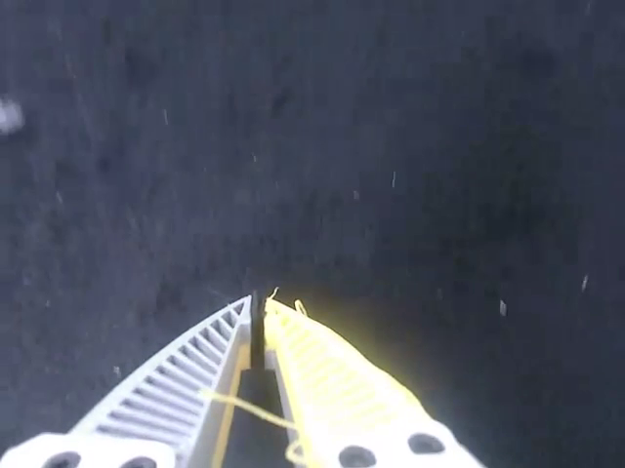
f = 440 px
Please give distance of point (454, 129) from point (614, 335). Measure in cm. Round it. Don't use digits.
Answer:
Nine centimetres.
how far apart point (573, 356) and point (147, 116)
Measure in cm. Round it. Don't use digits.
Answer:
Sixteen centimetres.
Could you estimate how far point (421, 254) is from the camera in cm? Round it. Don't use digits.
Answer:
Fifteen centimetres.
